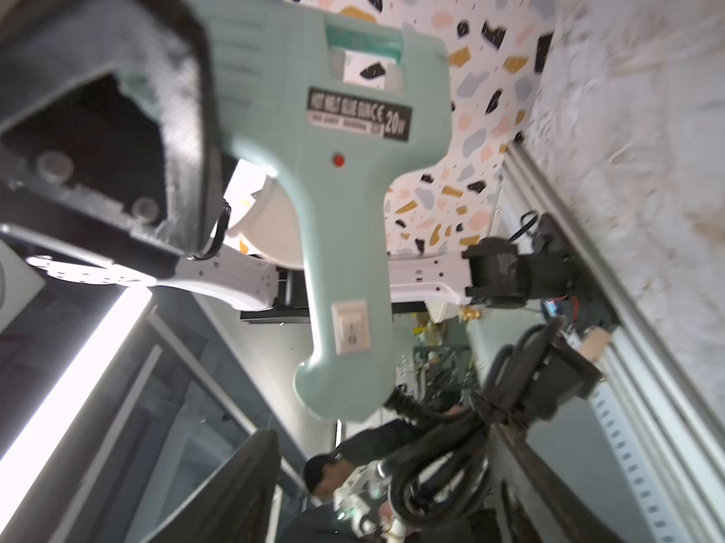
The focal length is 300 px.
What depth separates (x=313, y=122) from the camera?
0.081 meters

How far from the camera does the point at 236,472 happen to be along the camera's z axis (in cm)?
7.8

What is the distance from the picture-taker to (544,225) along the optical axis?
449mm

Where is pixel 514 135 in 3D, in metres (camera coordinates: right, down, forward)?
(0.310, -0.258, 0.593)

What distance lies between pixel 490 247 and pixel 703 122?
228 millimetres

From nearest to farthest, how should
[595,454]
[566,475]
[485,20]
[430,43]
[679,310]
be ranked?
[430,43]
[679,310]
[595,454]
[566,475]
[485,20]

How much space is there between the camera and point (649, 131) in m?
0.272

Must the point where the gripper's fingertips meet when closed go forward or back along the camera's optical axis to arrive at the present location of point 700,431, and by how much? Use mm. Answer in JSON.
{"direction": "forward", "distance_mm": 139}

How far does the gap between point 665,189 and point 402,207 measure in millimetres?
510

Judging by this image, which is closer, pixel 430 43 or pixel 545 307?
pixel 430 43

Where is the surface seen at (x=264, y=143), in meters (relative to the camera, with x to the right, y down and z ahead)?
(-0.025, -0.031, 0.081)

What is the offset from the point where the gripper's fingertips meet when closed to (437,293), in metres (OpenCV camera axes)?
(0.096, -0.022, 0.311)

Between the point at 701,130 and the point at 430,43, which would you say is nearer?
the point at 430,43

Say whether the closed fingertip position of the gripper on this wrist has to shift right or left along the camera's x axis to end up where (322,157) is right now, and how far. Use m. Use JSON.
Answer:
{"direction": "left", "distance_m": 0.018}

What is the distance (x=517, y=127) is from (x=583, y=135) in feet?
0.795

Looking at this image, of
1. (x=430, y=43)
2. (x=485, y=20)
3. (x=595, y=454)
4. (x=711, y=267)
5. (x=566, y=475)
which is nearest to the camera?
(x=430, y=43)

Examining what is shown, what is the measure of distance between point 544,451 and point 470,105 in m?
0.594

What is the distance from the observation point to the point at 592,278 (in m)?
0.355

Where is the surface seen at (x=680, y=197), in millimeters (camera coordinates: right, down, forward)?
(277, -60, 243)

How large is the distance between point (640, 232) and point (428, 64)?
332 mm

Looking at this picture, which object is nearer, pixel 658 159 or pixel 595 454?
pixel 658 159

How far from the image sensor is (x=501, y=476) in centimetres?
8.8

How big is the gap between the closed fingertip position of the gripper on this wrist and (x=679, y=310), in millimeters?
314

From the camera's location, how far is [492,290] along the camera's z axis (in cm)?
39.5

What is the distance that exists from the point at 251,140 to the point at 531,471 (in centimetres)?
10.4

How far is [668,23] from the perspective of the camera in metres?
0.248

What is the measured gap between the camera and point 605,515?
0.351m
